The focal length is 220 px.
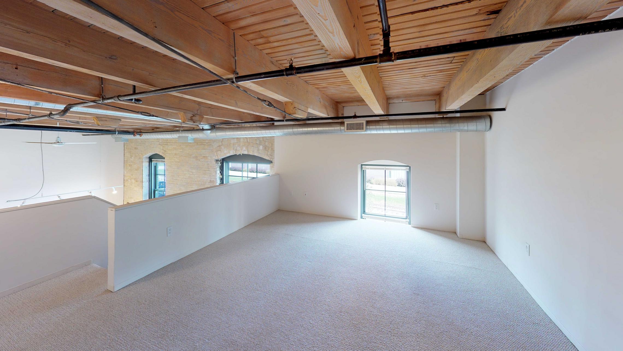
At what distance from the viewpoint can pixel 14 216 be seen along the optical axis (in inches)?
103

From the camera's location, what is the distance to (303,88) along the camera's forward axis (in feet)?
8.93

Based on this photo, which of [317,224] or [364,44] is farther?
[317,224]

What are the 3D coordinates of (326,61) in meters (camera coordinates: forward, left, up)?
(2.08, -0.15, 1.08)

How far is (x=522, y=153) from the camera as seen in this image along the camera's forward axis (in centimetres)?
254

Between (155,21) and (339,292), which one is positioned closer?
(155,21)

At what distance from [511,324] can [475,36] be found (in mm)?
2566

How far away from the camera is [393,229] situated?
14.5 feet

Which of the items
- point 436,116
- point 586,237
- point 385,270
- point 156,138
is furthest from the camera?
point 156,138

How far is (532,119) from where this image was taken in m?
2.36

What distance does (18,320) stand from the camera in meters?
2.08

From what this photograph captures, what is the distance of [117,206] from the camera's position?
8.46 ft

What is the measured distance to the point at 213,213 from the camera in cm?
388

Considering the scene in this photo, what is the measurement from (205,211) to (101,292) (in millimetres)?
1535

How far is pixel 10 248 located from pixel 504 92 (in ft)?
21.3

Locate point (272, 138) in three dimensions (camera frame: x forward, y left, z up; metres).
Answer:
(5.75, 1.02, 0.98)

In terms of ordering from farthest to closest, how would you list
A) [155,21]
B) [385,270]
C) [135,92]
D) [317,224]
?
[317,224] → [385,270] → [135,92] → [155,21]

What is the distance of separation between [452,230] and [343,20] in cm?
453

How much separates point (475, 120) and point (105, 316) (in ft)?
17.3

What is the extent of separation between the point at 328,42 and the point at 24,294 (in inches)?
165

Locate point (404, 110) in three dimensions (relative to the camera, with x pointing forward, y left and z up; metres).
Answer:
(4.25, -1.81, 1.26)

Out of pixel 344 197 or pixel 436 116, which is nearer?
pixel 436 116

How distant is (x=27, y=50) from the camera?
1.23 meters
